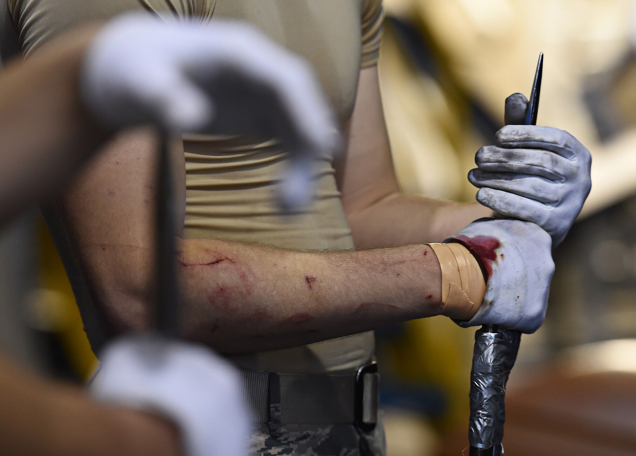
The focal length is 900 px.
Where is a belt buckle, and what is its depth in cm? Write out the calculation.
Pixel: (366, 396)
Edge pixels: (365, 431), (369, 363)
Span in pixels = sqrt((369 - 365)^2 + (431 - 363)^2) = 68 px
True span: about 5.8 cm
Distance from the camera = focal length * true span / span in pixels = 900 * 5.8 / 68 = 76.8 cm
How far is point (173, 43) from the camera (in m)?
0.45
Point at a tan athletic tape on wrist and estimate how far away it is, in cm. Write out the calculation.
Pixel: (459, 281)
Edge pixels: (451, 242), (466, 319)
Span in pixels = sqrt((466 - 451)^2 + (319 - 242)^2) = 78 px
True span: about 6.2 cm
Distance from the camera = focal length * true span / span in pixels = 900 * 6.2 / 78 = 71.5 cm
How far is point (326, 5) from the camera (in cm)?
77.8
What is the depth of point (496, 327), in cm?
73.7
